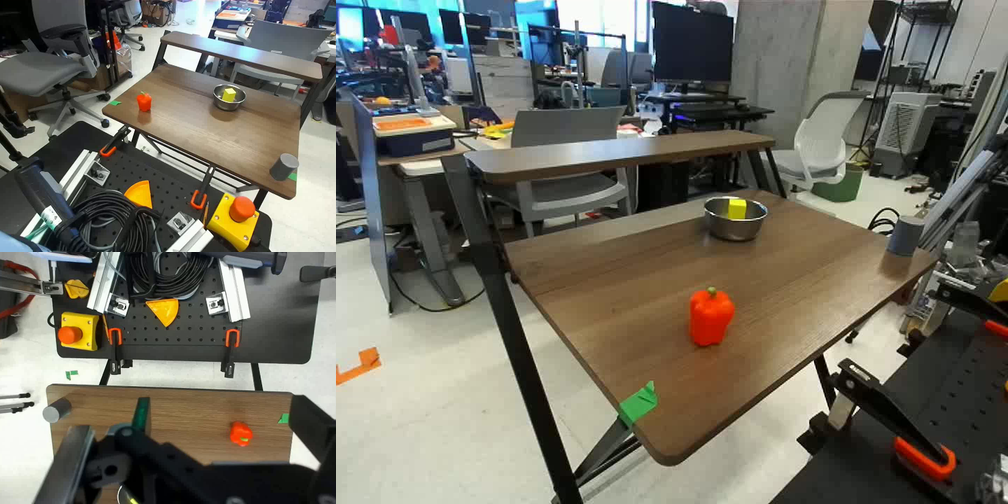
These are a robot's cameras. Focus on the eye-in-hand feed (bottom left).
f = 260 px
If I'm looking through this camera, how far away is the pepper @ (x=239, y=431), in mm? 596 millimetres.
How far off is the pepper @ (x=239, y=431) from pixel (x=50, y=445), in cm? Best guess: 139.0 centimetres.
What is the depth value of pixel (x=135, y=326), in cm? 61.4 centimetres from the camera.
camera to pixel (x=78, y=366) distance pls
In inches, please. Depth: 57.8 inches.
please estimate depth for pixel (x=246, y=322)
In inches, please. About 22.8 inches.
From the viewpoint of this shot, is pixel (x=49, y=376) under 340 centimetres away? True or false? true
